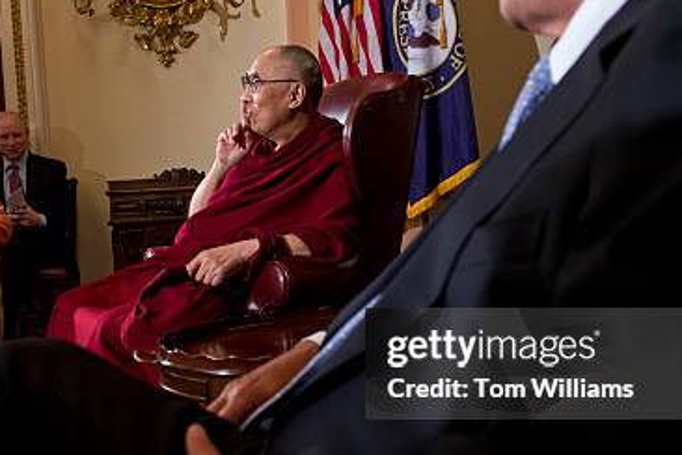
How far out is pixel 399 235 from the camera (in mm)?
2866

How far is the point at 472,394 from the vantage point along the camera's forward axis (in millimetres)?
836

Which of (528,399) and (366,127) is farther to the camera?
(366,127)

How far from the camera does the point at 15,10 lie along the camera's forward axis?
17.8 feet

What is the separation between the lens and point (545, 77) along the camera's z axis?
1035 mm

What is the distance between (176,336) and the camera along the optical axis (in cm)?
191

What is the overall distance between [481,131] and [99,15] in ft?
8.27

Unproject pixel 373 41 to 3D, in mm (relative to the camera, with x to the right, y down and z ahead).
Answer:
(144, -833, 4255)

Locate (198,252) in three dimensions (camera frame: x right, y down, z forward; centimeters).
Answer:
(-42, 7, 275)

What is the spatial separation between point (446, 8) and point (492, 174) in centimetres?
321

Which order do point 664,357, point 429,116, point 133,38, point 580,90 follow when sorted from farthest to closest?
point 133,38 → point 429,116 → point 580,90 → point 664,357

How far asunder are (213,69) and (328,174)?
3063 millimetres

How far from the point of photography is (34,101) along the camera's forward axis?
17.9ft

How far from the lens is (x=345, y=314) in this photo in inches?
42.3

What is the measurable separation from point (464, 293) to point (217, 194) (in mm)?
2245

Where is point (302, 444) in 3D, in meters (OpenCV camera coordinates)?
(-0.04, 0.23, 0.98)

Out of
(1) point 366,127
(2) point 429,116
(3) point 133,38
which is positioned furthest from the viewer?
(3) point 133,38

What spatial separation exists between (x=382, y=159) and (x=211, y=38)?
127 inches

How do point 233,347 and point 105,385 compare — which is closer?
point 105,385

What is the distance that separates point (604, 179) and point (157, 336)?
6.09 feet

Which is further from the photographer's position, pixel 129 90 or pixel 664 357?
pixel 129 90

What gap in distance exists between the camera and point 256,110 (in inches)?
115

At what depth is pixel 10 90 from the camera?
5.46 metres
